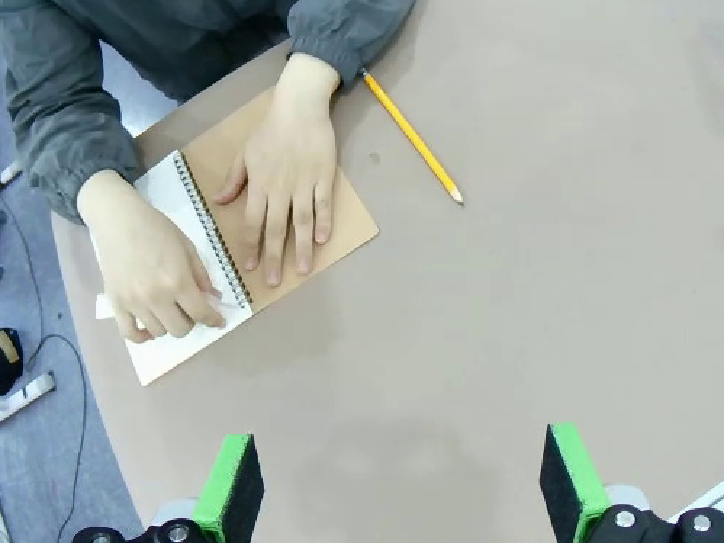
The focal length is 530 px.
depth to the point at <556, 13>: 46.8 centimeters.
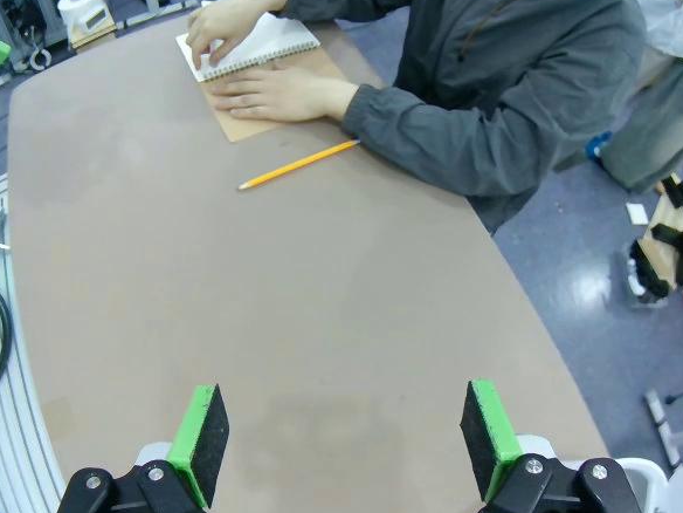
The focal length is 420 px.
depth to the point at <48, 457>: 46.9 centimeters.
